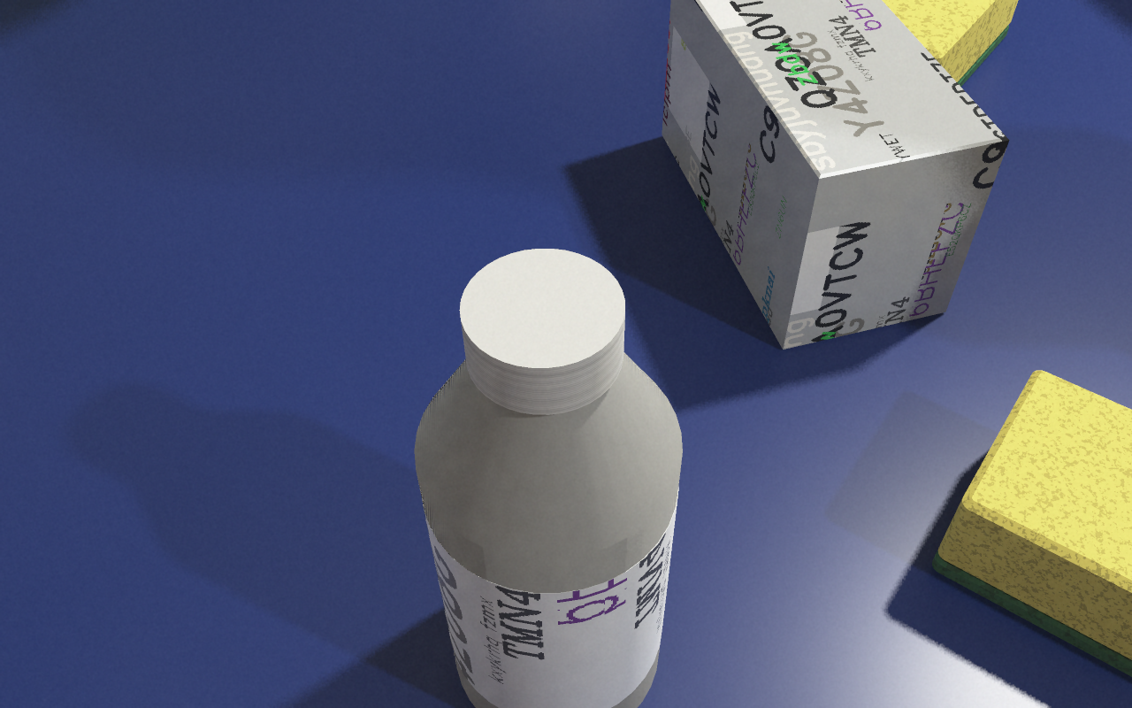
Between the box at x=828, y=158 and the bottle at x=550, y=490, the greater distance from the camera belongs to the box.
Measured point to point, the box at x=828, y=158 and the bottle at x=550, y=490 are 16.1 centimetres apart.
In camera coordinates, the point at x=1073, y=476 has a depth of 28.5 centimetres.
